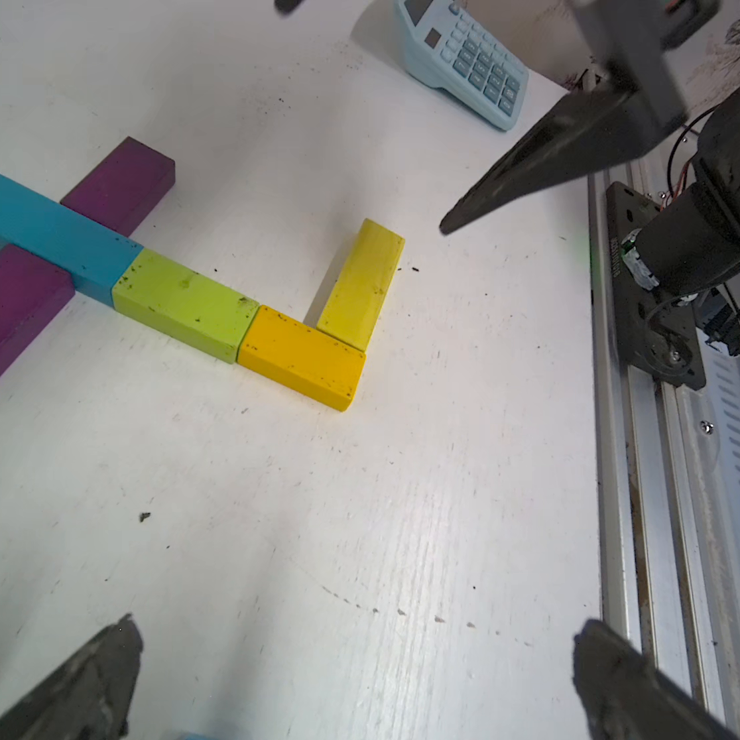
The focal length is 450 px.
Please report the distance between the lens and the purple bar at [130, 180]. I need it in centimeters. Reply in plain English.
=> The depth of the purple bar at [130, 180] is 23.4 cm.
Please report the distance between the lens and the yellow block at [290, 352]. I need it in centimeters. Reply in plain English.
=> The depth of the yellow block at [290, 352] is 21.8 cm.
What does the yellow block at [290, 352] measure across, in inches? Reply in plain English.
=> The width of the yellow block at [290, 352] is 1.2 in.
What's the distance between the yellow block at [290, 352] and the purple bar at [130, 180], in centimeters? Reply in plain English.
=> Between the yellow block at [290, 352] and the purple bar at [130, 180], the distance is 12.2 cm.
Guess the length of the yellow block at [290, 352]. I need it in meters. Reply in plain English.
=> The length of the yellow block at [290, 352] is about 0.058 m.
